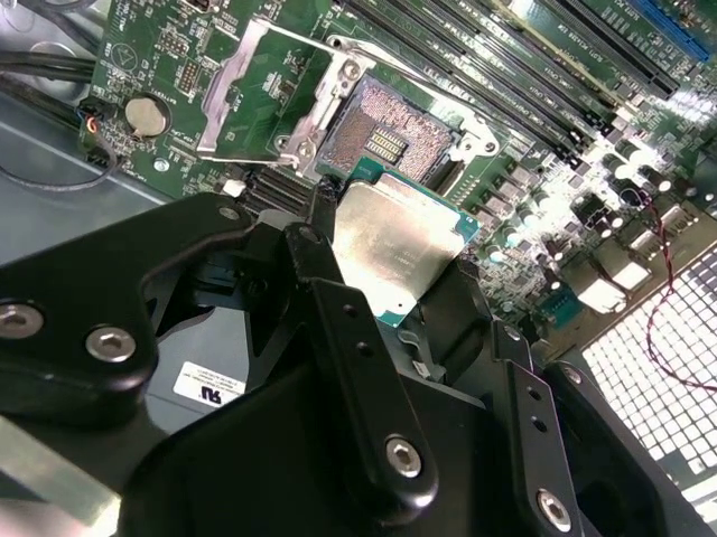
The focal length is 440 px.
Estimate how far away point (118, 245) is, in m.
0.079
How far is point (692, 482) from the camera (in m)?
0.184
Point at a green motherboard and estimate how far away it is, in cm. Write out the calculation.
Pixel: (531, 112)
Opposite edges: (124, 162), (699, 162)
Span in the image = 699 − 124 = 575 px
Physical span ≈ 31.2 cm
Depth = focal length × physical span / span in the image = 440 × 31.2 / 575 = 23.9 cm
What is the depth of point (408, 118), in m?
0.223
